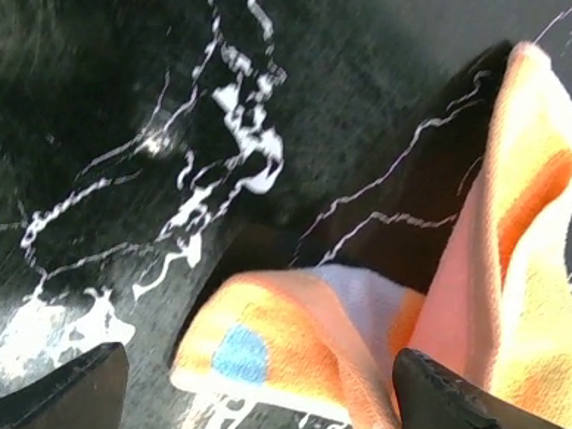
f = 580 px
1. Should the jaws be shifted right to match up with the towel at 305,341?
yep
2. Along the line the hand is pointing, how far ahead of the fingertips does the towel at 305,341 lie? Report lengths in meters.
0.025 meters
